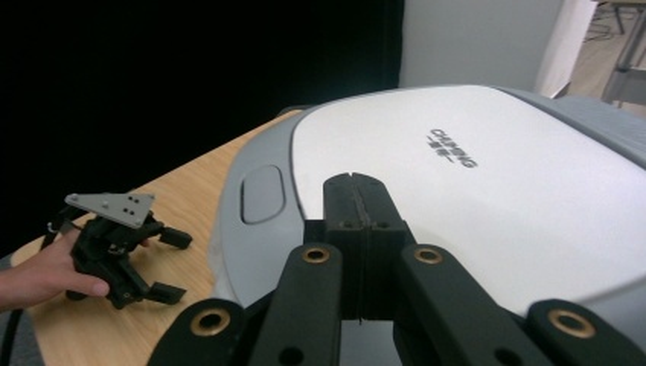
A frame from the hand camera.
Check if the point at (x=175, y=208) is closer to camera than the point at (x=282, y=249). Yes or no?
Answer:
no
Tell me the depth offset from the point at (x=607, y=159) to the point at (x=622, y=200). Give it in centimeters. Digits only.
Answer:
-2.0
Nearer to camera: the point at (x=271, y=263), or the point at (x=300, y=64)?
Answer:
point at (x=271, y=263)
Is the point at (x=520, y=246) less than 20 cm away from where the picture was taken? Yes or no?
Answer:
yes
